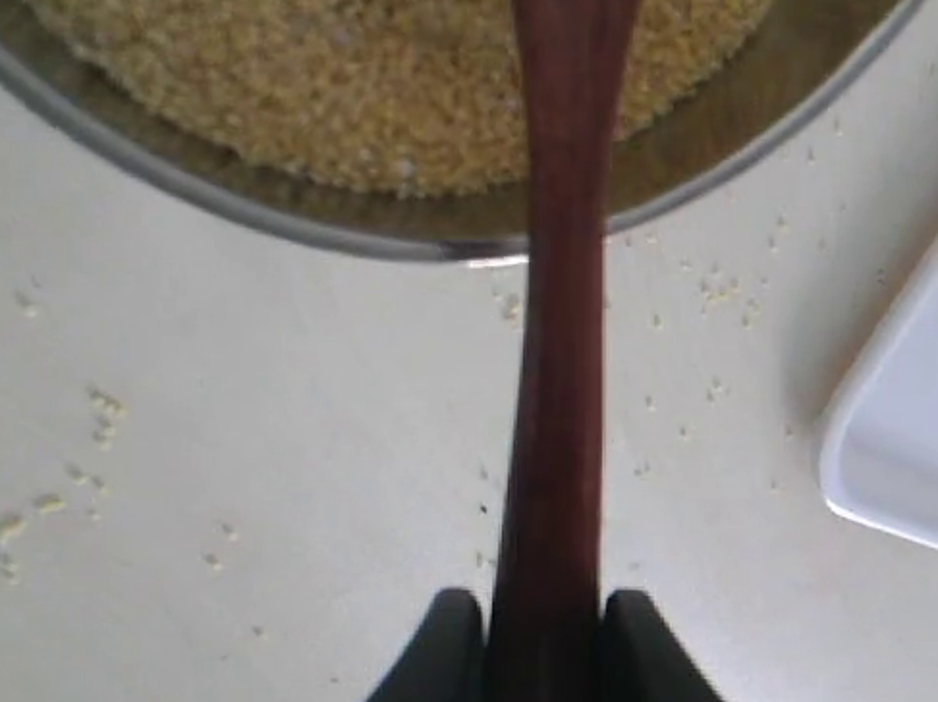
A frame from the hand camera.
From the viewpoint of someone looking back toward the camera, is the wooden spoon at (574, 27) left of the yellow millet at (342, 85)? yes
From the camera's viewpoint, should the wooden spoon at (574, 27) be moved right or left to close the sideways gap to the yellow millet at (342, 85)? left
